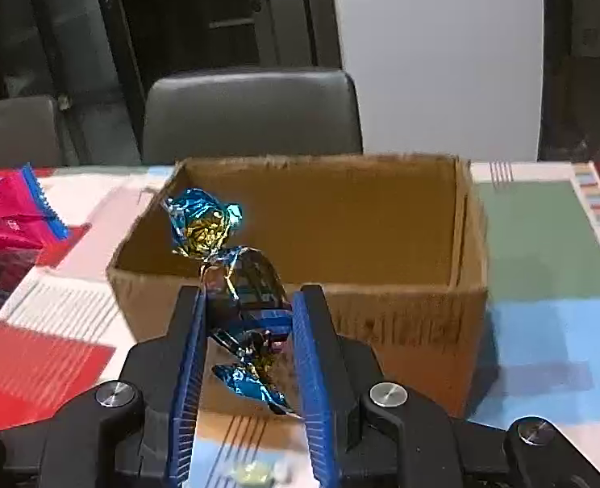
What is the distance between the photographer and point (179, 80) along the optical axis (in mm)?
772

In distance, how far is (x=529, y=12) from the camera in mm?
1138

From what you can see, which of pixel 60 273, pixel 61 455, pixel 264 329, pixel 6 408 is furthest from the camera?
pixel 60 273

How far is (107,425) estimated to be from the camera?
0.235ft

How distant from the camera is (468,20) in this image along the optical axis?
3.906 feet

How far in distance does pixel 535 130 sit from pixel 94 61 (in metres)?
1.517

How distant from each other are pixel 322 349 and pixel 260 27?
1652 millimetres

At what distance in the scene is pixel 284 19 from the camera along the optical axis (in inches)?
57.77

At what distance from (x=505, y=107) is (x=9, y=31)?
1808mm

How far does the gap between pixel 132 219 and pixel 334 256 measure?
323 millimetres

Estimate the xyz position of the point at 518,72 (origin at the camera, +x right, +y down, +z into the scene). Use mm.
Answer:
(628, -458, 1249)

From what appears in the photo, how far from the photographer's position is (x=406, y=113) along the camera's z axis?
1398mm

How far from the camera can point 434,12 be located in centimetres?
119.6

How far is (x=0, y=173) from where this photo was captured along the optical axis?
82.4 cm

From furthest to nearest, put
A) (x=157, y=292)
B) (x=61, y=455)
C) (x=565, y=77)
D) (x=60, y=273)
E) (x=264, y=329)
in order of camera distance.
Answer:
(x=565, y=77), (x=60, y=273), (x=157, y=292), (x=264, y=329), (x=61, y=455)

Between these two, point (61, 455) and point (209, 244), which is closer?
point (61, 455)

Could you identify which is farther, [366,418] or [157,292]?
[157,292]

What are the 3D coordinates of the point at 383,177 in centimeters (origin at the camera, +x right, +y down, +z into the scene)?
(6.4, -5.0, 37.7)

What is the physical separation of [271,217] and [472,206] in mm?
176

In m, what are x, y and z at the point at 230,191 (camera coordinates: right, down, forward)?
(-0.058, -0.043, 0.411)

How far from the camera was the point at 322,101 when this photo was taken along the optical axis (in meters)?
0.708

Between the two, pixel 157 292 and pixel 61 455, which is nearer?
pixel 61 455

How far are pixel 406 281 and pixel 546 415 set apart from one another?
0.565ft
